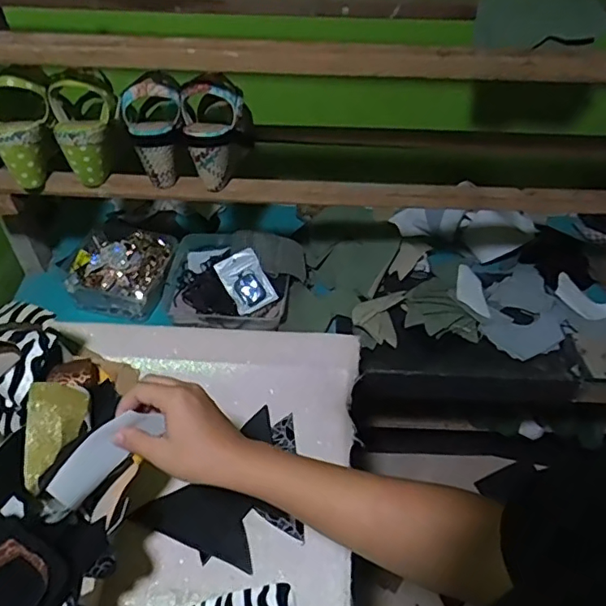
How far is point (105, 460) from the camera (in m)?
0.441
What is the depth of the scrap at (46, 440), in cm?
49.0
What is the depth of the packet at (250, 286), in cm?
89.5
